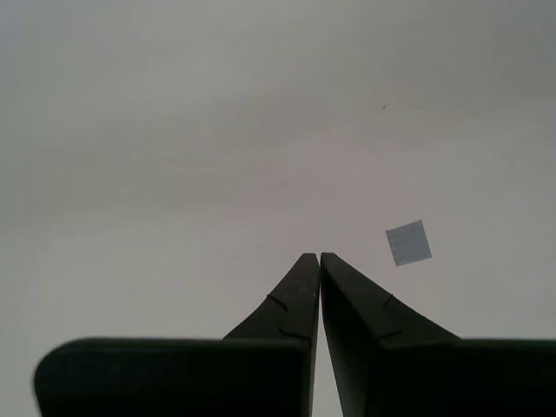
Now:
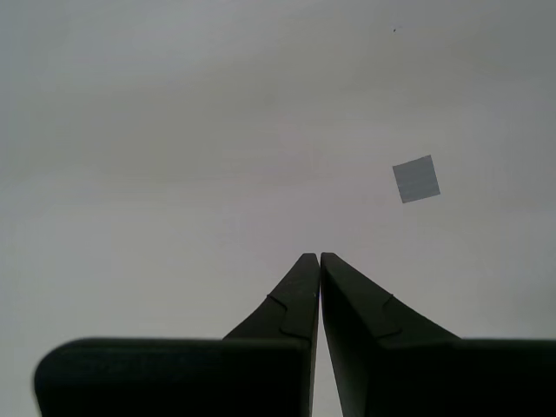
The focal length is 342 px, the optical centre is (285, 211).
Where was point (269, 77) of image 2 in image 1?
[271, 148]
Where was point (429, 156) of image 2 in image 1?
[420, 221]
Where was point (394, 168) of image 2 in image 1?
[387, 232]
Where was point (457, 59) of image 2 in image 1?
[442, 133]
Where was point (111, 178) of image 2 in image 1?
[121, 239]
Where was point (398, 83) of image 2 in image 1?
[389, 154]
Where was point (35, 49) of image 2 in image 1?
[60, 122]
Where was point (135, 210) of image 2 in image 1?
[141, 269]
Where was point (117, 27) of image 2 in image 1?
[134, 102]
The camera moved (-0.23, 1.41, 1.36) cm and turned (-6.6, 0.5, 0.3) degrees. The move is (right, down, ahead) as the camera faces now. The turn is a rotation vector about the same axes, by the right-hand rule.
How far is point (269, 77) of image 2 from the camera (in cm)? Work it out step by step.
Match in image 1: (271, 148)
Lens distortion: small
Corrected for the turn = (271, 148) rotated by (6.6, -0.5, -0.3) degrees = (267, 106)
Shift in y = 106 − 77 = 29 px
Pixels from centre = 106 − 211 = -105 px
Depth = (focal length × move down − pixels from centre × move ahead) ÷ shift = (342 × 1.41 − (-105) × 1.36) ÷ 29 = (482.22 − (-142.8)) ÷ 29 = 625.02 ÷ 29 = 21.6 cm
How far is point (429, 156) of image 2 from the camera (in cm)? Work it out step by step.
Match in image 1: (420, 221)
Lens distortion: small
Corrected for the turn = (420, 221) rotated by (6.6, -0.5, -0.3) degrees = (417, 181)
Shift in y = 181 − 156 = 25 px
Pixels from centre = 181 − 211 = -30 px
Depth = (focal length × move down − pixels from centre × move ahead) ÷ shift = (342 × 1.41 − (-30) × 1.36) ÷ 25 = (482.22 − (-40.8)) ÷ 25 = 523.02 ÷ 25 = 20.9 cm
